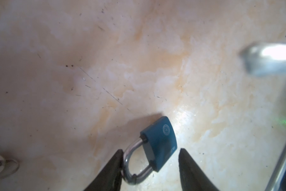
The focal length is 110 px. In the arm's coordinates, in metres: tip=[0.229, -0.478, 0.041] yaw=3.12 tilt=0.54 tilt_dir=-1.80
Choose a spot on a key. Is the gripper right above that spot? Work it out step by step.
Key: at (273, 57)
Going straight down, the gripper lands at: (150, 156)
Offset right in the picture ≈ 0.179 m
Offset up in the picture ≈ 0.102 m
Picture right, in the arm's axes = (cos(yaw), sin(yaw)) = (cos(3.12), sin(3.12)) = (-1.000, 0.022)
Picture up, in the arm's axes = (-sin(yaw), cos(yaw)) = (-0.022, -1.000)
Move = offset right × picture right + offset up × picture up = 0.179 × (-1.000, 0.022) + 0.102 × (-0.022, -1.000) = (-0.181, -0.098) m
New position = tip + move = (0.229, -0.478) + (-0.181, -0.098) = (0.048, -0.576) m
Length of the move = √((-0.181)² + (-0.098)²) = 0.206 m
Lined up (within 0.02 m)? 0.206 ≥ 0.02, so no
